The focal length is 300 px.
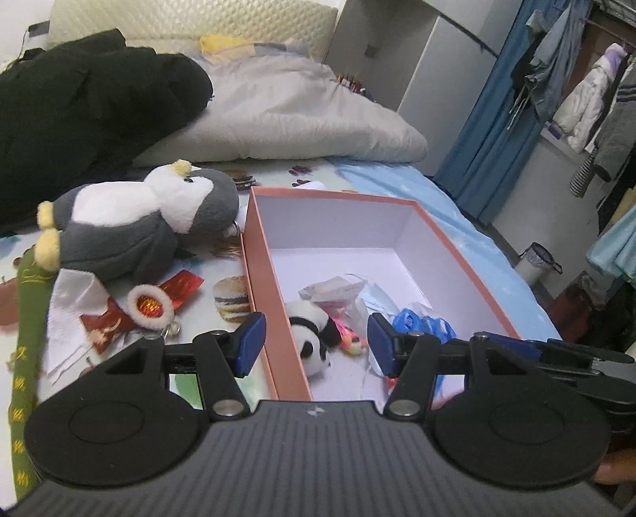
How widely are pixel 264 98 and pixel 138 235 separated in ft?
1.941

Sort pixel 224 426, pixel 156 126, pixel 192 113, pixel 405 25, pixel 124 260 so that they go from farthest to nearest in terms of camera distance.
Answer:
pixel 405 25, pixel 192 113, pixel 156 126, pixel 124 260, pixel 224 426

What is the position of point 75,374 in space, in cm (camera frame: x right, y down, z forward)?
(-28.1, 13.8, 24.1)

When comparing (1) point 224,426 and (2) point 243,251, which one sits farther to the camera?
(2) point 243,251

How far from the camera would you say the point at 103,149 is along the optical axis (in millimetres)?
379

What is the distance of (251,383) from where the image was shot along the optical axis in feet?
1.061

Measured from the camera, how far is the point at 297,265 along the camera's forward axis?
1.596ft

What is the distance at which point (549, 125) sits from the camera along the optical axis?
1144mm

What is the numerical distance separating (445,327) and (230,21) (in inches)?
71.95

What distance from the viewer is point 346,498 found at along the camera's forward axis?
37 mm

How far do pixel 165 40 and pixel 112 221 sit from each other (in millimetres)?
1596

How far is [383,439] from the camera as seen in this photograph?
0.166 ft

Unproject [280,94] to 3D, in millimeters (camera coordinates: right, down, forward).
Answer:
(-112, -488, 792)

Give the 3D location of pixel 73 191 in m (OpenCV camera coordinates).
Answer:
(-0.358, -0.095, 0.320)

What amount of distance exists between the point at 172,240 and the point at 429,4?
184.5 cm

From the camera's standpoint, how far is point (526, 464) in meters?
0.036

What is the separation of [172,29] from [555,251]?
2856 millimetres

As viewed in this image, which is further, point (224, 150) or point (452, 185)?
point (452, 185)

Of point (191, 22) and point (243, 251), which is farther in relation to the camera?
point (191, 22)

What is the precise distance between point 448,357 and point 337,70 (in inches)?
83.96

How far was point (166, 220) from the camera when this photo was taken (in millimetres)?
366

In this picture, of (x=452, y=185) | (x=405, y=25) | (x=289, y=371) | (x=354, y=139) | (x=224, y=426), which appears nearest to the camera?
(x=224, y=426)

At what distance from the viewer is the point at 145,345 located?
85mm
